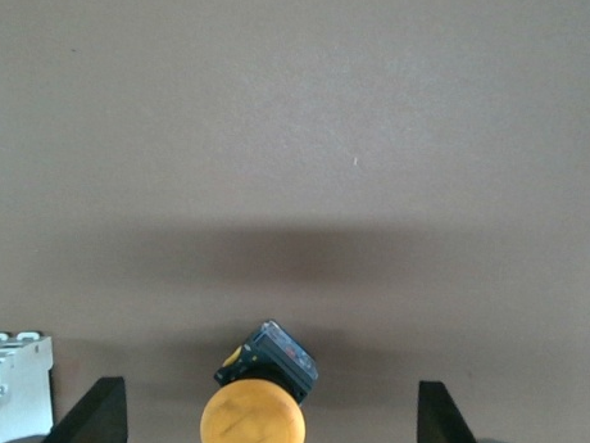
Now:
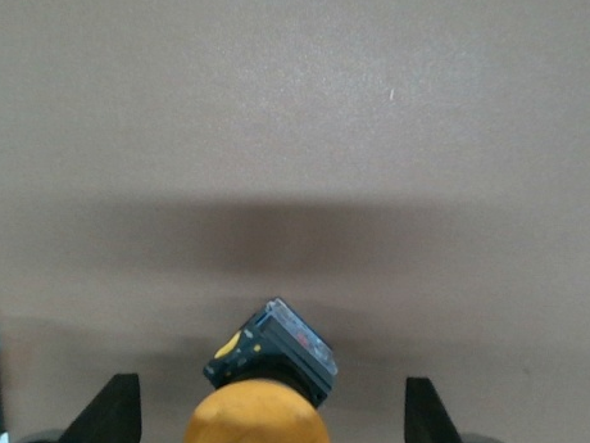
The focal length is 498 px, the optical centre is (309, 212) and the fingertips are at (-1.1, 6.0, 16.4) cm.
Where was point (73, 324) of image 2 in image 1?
[112, 342]
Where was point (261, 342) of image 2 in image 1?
[257, 354]
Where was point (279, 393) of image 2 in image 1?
[268, 388]
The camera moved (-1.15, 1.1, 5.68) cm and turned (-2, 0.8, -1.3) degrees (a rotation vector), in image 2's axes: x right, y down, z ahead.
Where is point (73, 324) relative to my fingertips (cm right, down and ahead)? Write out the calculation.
Same point in image 1: (112, 342)
Lens distortion: small
Without the rotation = (112, 342) rotated by (2, -0.8, 1.3) degrees = (103, 320)
Parallax in x = 103 − 73 = 30 px
Pixels from centre = 103 − 309 = -206 px
Depth = (focal length × move right − pixels from centre × move ahead) / parallax = (498 × (-1.15) − (-206) × 5.68) / 30 = (-572.7 − (-1170.08)) / 30 = 597.38 / 30 = 19.9 cm
Right of the camera = (x − centre x) × depth / focal length = (73 − 309) × 19.9 / 498 = -9.4 cm
Down from the camera = (y − centre y) × depth / focal length = (324 − 212) × 19.9 / 498 = 4.5 cm
Offset = (right, down, depth) − fingertips = (-9.4, 4.5, 19.9) − (-1.1, 6.0, 16.4) = (-8.3, -1.5, 3.5) cm
Between the fingers? no
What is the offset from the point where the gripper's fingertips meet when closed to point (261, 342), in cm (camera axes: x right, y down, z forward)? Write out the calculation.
Same point in image 1: (257, 354)
Lens distortion: small
Without the rotation = (257, 354) rotated by (2, -0.8, 1.3) degrees = (247, 334)
Parallax in x = 247 − 261 = -14 px
Pixels from centre = 247 − 309 = -62 px
Depth = (focal length × move right − pixels from centre × move ahead) / parallax = (498 × (-1.15) − (-62) × 5.68) / (-14) = (-572.7 − (-352.16)) / (-14) = -220.54 / (-14) = 15.8 cm
Right of the camera = (x − centre x) × depth / focal length = (261 − 309) × 15.8 / 498 = -1.5 cm
Down from the camera = (y − centre y) × depth / focal length = (342 − 212) × 15.8 / 498 = 4.1 cm
Offset = (right, down, depth) − fingertips = (-1.5, 4.1, 15.8) − (-1.1, 6.0, 16.4) = (-0.4, -1.9, -0.6) cm
Between the fingers? no
